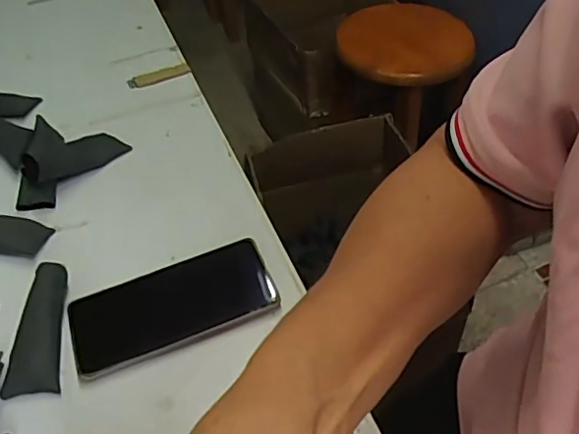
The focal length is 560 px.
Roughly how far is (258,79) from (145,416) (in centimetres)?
110.5

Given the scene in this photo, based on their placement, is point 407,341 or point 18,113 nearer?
point 407,341

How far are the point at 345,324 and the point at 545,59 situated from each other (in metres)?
0.14

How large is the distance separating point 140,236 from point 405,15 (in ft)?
2.53

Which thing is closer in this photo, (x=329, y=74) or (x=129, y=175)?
(x=129, y=175)

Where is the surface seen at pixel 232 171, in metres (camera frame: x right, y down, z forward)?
(-0.057, -0.047, 0.569)

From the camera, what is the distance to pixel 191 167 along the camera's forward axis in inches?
22.96

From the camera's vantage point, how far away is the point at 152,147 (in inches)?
23.90

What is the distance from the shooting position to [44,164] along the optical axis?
54.7 centimetres

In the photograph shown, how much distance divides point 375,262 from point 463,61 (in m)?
0.94

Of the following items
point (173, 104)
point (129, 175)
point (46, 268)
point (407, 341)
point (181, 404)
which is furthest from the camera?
point (173, 104)

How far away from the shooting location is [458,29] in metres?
1.09

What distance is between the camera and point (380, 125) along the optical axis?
3.346ft

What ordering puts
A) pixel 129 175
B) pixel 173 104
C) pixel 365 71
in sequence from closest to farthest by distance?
1. pixel 129 175
2. pixel 173 104
3. pixel 365 71

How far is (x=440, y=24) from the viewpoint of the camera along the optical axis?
1.07 metres

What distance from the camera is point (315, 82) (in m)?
1.24

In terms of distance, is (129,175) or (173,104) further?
(173,104)

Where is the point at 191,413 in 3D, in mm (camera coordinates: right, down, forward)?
(-70, 142, 410)

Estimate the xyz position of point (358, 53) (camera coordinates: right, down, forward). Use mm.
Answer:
(127, -302, 1014)

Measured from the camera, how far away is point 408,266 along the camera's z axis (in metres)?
0.25

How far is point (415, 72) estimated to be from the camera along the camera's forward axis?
1000mm

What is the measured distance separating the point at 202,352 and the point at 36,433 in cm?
12.4

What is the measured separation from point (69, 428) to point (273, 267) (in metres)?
0.19
